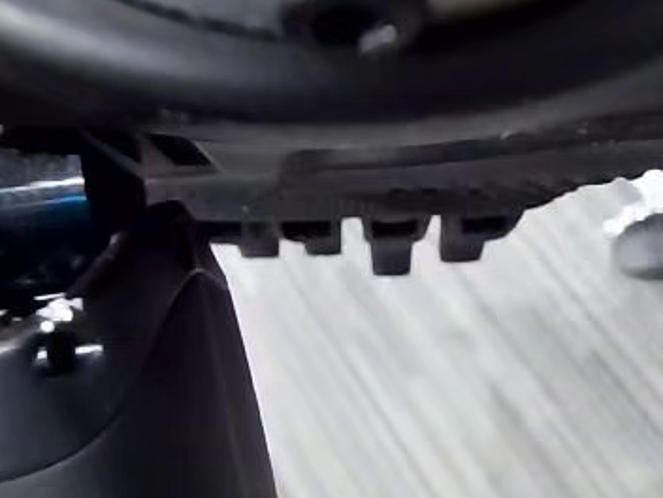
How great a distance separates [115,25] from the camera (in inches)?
1.92

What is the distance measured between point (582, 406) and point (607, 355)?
6.5 cm

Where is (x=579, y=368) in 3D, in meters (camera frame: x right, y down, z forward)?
(0.282, 0.138, 0.661)

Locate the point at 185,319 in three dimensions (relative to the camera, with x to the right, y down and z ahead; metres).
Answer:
(-0.017, 0.008, 0.065)

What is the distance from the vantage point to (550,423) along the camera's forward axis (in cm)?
67.3

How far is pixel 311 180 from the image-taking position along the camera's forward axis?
0.073m

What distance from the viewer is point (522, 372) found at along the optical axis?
692 mm

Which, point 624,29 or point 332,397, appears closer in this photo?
point 624,29

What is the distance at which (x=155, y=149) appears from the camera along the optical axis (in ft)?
0.204

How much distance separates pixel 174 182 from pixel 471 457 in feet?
2.405

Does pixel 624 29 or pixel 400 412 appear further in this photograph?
pixel 400 412

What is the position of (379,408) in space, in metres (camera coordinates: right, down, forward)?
(0.068, 0.229, 0.806)

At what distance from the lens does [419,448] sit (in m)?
0.764

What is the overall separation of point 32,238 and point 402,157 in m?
0.042

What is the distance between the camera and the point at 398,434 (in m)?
0.784

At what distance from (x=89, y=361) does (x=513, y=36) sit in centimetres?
4.9

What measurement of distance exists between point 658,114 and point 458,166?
0.020 meters

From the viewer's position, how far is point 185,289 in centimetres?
6.7

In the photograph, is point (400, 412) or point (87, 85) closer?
point (87, 85)

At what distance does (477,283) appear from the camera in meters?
0.725
